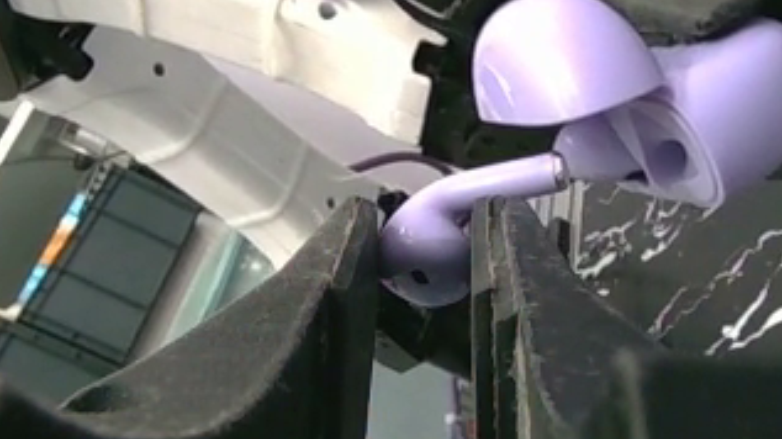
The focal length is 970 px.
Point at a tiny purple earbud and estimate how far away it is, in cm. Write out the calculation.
Pixel: (423, 237)
Edges: (395, 292), (515, 160)
Apparent size = √((515 − 395)² + (292 − 160)²) = 178 px
Actual size ≈ 2.6 cm
Depth = focal length × actual size / apparent size = 970 × 2.6 / 178 = 14.2 cm
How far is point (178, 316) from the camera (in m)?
2.632
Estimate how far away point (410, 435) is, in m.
0.746
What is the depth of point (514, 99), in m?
0.147
